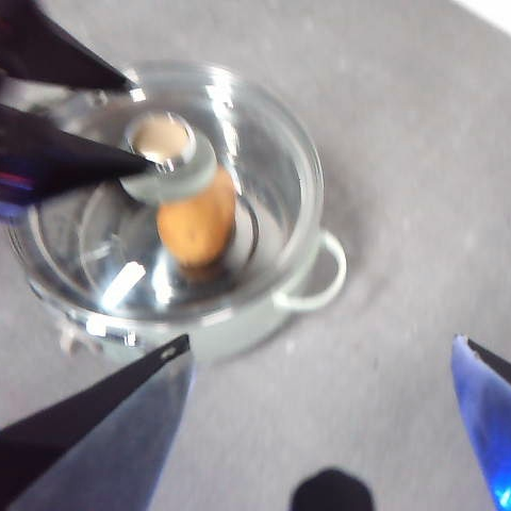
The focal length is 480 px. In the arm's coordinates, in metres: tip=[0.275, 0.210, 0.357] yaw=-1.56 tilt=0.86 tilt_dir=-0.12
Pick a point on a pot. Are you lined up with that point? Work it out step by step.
Pot: at (258, 317)
Going straight down, the gripper lands at: (259, 454)
Error right in the image ≈ -0.014 m
Error up in the image ≈ 0.092 m
Image right, in the arm's axes = (cos(yaw), sin(yaw)) = (cos(-1.56), sin(-1.56)) = (0.011, -1.000)
Image up, in the arm's axes = (-sin(yaw), cos(yaw)) = (1.000, 0.011)
Move = error right · image right + error up · image up = -0.014 · (0.011, -1.000) + 0.092 · (1.000, 0.011) = (0.092, 0.015) m
New position = tip + move = (0.275, 0.210) + (0.092, 0.015) = (0.367, 0.225) m
Length of the move = √(0.092² + 0.015²) = 0.093 m
Lined up (within 0.02 m)? 0.093 ≥ 0.02, so no
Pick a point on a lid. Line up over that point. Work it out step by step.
Lid: at (262, 149)
Going straight down, the gripper lands at: (259, 454)
Error right in the image ≈ -0.023 m
Error up in the image ≈ 0.243 m
Image right, in the arm's axes = (cos(yaw), sin(yaw)) = (cos(-1.56), sin(-1.56)) = (0.011, -1.000)
Image up, in the arm's axes = (-sin(yaw), cos(yaw)) = (1.000, 0.011)
Move = error right · image right + error up · image up = -0.023 · (0.011, -1.000) + 0.243 · (1.000, 0.011) = (0.243, 0.026) m
New position = tip + move = (0.275, 0.210) + (0.243, 0.026) = (0.518, 0.236) m
Length of the move = √(0.243² + 0.026²) = 0.244 m
Lined up before moving (within 0.02 m)? 0.244 ≥ 0.02, so no
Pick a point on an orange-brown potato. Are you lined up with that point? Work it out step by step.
Orange-brown potato: at (195, 226)
Going straight down, the gripper lands at: (259, 454)
Error right in the image ≈ -0.072 m
Error up in the image ≈ 0.167 m
Image right, in the arm's axes = (cos(yaw), sin(yaw)) = (cos(-1.56), sin(-1.56)) = (0.011, -1.000)
Image up, in the arm's axes = (-sin(yaw), cos(yaw)) = (1.000, 0.011)
Move = error right · image right + error up · image up = -0.072 · (0.011, -1.000) + 0.167 · (1.000, 0.011) = (0.166, 0.074) m
New position = tip + move = (0.275, 0.210) + (0.166, 0.074) = (0.441, 0.284) m
Length of the move = √(0.166² + 0.074²) = 0.182 m
Lined up (within 0.02 m)? 0.182 ≥ 0.02, so no
